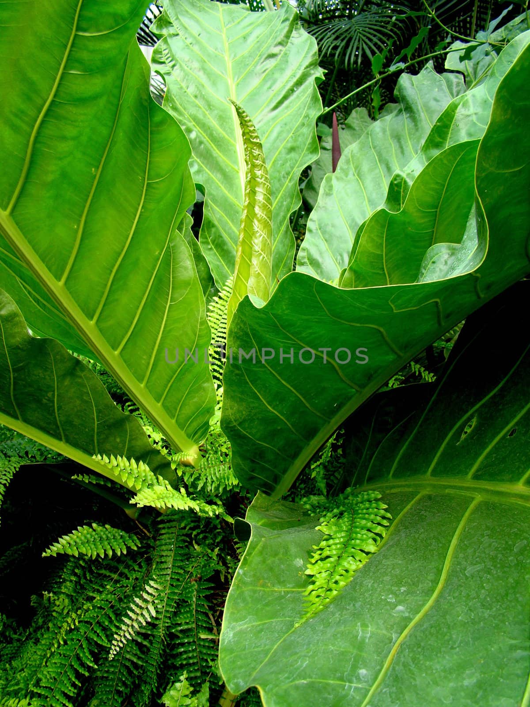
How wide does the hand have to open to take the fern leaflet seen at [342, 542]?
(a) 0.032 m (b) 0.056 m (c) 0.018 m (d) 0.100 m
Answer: (d) 0.100 m
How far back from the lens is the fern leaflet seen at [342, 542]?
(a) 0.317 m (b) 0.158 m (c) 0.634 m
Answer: (c) 0.634 m
